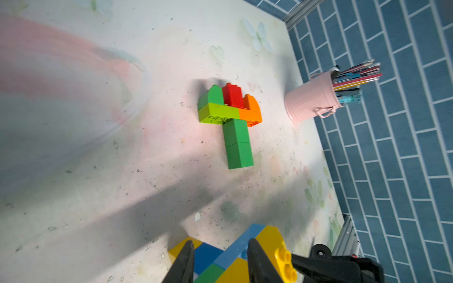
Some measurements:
Operator: How much is the width of the green brick near [235, 129], in cm?
Robot: 4.4 centimeters
Operator: What's the z-distance of the green brick near [235, 129] from the camera, in cm?
Robot: 26.7 centimeters
